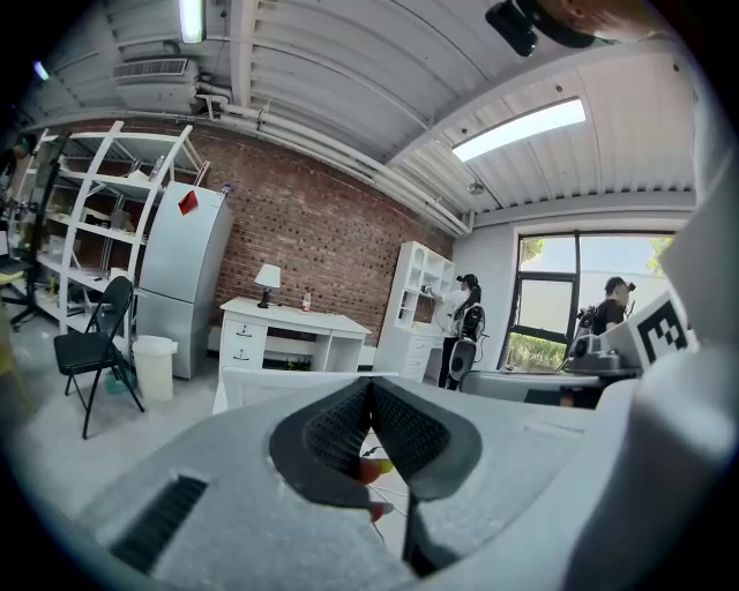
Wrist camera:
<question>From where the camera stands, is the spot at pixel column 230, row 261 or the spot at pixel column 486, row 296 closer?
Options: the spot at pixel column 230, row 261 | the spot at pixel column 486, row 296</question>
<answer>the spot at pixel column 230, row 261</answer>
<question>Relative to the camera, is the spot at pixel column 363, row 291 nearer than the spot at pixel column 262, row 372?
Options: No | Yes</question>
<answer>No</answer>
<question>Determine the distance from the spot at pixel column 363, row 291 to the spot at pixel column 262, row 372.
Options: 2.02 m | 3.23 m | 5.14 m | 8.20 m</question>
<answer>2.02 m</answer>
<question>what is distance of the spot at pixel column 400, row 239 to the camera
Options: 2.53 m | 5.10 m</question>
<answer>2.53 m</answer>
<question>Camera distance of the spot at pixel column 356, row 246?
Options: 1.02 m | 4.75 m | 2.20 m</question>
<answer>2.20 m</answer>
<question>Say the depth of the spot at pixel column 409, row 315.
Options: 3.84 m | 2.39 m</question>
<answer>2.39 m</answer>
